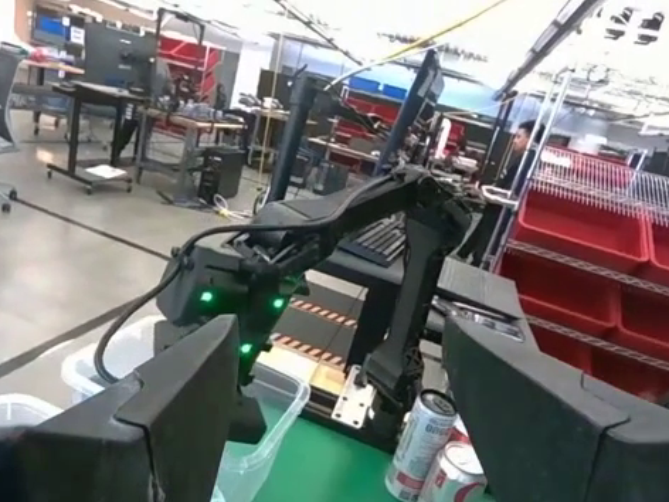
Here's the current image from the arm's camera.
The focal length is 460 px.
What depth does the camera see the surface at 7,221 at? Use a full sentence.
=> The range from the camera to the surface at 7,221 is 327.5cm.
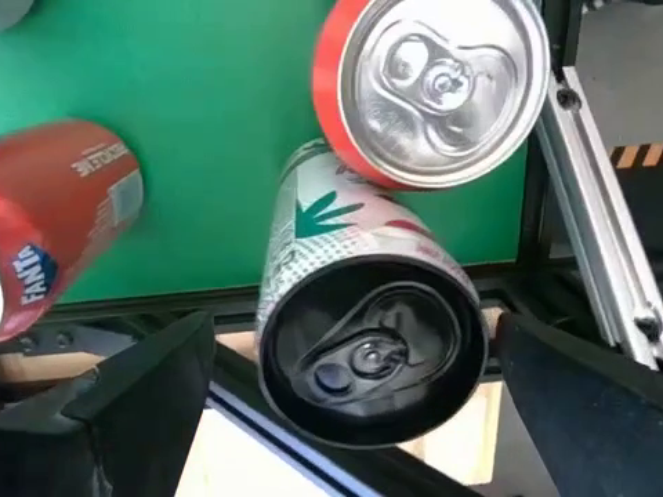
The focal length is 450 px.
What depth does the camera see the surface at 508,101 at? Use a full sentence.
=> The range from the camera to the surface at 508,101 is 11.4cm.
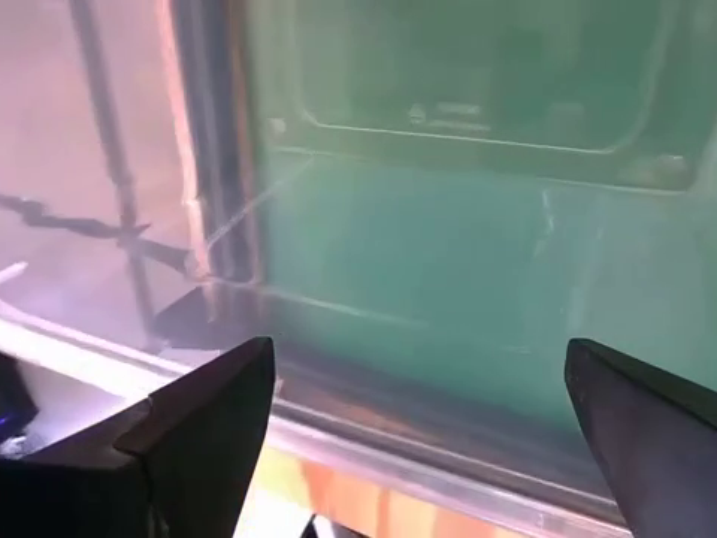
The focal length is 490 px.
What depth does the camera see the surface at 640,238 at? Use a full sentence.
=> The range from the camera to the surface at 640,238 is 19.9cm.
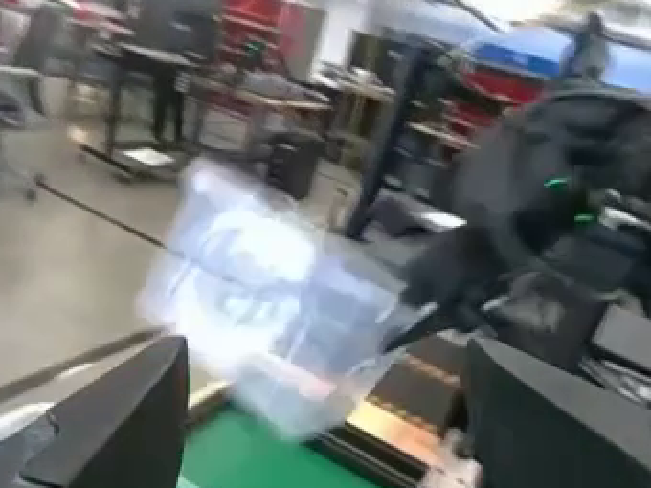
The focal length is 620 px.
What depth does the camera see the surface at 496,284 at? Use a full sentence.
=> The range from the camera to the surface at 496,284 is 45.6cm.
